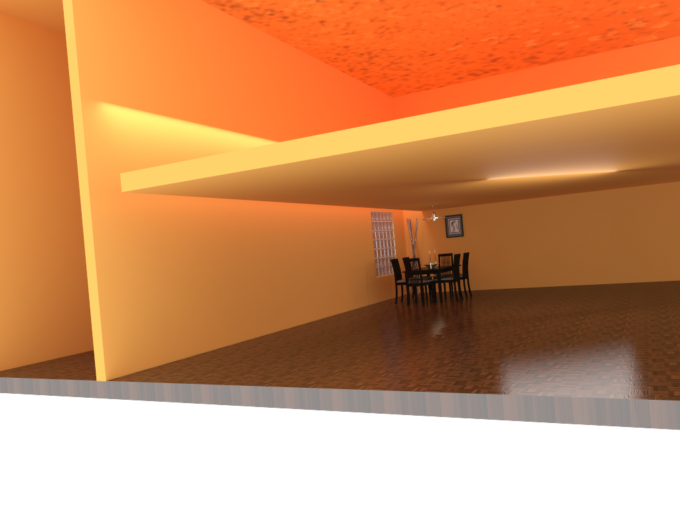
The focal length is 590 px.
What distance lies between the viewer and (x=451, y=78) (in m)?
11.5

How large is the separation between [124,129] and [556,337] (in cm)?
475

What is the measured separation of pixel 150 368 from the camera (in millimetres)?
5980

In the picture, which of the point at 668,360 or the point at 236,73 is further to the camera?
the point at 236,73

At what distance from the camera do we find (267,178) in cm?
521

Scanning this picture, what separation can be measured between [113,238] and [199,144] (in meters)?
1.75

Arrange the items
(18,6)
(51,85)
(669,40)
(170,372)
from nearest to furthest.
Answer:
(170,372) → (18,6) → (51,85) → (669,40)

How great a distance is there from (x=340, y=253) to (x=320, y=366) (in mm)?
4686

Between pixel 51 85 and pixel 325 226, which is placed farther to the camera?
pixel 325 226

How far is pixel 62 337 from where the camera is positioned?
738 centimetres

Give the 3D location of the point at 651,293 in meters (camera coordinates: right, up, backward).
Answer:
(4.61, -0.57, -8.73)

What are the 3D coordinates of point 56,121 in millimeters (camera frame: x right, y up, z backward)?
(-3630, 1706, -7547)

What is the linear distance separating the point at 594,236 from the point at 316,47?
6.08 meters

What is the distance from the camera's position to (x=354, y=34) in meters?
8.71

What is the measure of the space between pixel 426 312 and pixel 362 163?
14.5 ft

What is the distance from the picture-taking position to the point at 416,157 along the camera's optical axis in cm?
476

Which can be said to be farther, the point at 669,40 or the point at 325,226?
the point at 669,40

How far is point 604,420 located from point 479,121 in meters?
1.99

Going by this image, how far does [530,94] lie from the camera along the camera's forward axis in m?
3.64

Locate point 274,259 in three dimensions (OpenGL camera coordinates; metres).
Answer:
(-0.90, -0.06, -8.11)

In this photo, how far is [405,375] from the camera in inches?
182

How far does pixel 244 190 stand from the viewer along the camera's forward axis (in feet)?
19.5

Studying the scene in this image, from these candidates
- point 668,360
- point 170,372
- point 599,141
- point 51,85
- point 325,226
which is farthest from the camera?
point 325,226
